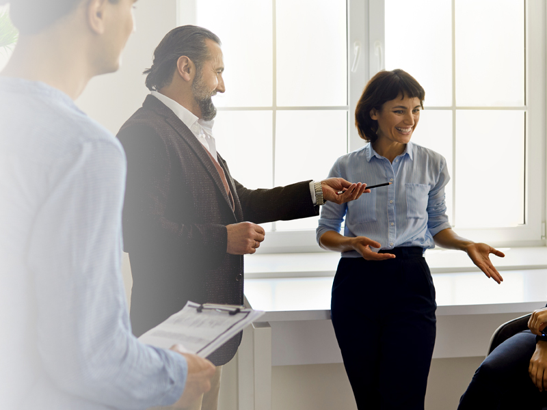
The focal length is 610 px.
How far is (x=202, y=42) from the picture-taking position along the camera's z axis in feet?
5.52

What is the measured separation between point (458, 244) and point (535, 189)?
54.8 inches

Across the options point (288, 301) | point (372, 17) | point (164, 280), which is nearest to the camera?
point (164, 280)

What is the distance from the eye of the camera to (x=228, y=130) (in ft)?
9.81

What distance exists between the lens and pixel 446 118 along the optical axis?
3104 millimetres

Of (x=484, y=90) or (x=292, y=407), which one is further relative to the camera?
(x=484, y=90)

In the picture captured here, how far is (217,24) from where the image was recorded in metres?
2.94

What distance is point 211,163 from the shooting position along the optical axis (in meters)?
1.59

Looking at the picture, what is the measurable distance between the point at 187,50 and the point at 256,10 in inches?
55.2

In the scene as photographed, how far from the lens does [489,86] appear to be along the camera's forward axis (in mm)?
3110

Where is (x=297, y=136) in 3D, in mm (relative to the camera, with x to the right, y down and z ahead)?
(118, -342, 3041)

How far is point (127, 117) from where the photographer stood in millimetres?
2599

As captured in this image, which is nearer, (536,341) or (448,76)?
(536,341)

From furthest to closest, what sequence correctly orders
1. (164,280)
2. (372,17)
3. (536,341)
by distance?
(372,17)
(536,341)
(164,280)

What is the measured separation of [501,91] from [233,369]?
1978 mm

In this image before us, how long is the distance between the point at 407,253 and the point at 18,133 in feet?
4.90

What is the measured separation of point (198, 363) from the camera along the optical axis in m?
0.78

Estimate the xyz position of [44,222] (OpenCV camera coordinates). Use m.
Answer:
(-0.23, 0.02, 0.64)

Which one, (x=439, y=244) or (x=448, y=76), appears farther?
(x=448, y=76)

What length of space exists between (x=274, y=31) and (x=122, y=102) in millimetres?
853

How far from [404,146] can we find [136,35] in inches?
49.1

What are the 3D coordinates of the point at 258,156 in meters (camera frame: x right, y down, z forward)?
(-0.07, -0.24, 3.02)

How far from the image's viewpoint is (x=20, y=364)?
0.68 m
